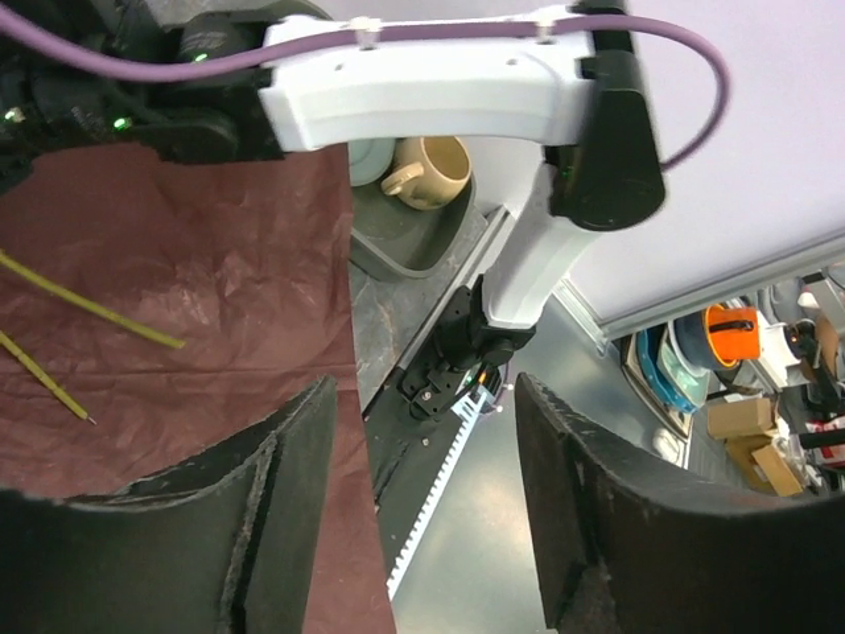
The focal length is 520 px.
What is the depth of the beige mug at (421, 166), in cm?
66.2
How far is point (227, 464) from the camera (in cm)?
8.3
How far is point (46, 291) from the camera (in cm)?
41.6
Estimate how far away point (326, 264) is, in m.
0.545
